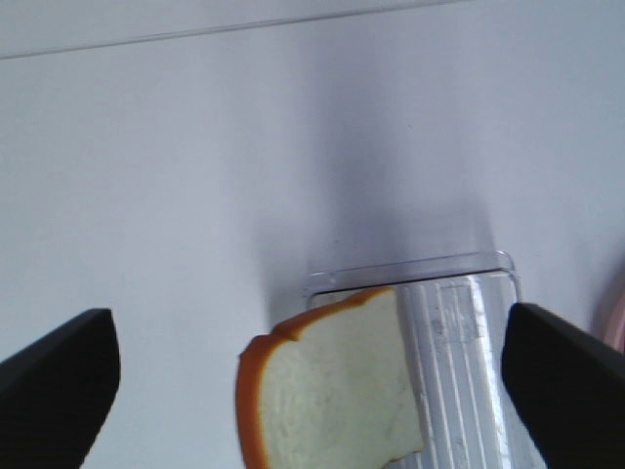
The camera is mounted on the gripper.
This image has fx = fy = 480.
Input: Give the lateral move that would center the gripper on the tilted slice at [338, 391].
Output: 1.8 cm to the right
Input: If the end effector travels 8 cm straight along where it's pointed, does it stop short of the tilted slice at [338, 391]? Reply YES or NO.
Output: YES
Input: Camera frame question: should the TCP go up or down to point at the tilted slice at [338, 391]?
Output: down
